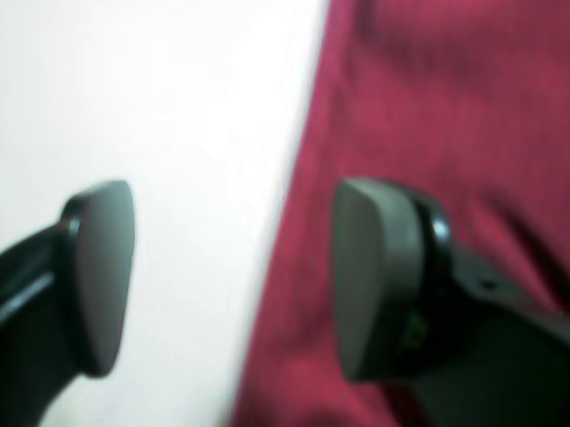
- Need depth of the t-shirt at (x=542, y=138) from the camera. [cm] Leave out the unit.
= 20.0
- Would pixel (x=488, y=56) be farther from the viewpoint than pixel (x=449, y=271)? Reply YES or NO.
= YES
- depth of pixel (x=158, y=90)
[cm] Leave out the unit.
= 21.1
